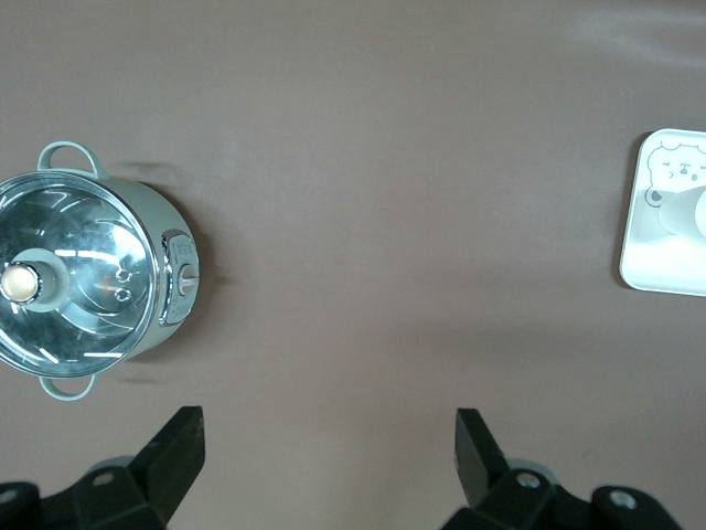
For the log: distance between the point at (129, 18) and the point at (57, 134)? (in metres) 0.192 metres.
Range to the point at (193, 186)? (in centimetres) 60.9 centimetres.
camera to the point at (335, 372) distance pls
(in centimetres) 63.1 centimetres.
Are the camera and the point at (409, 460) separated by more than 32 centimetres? Yep.
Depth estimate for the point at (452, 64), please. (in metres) 0.583 metres.
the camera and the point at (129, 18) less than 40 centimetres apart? Nope.
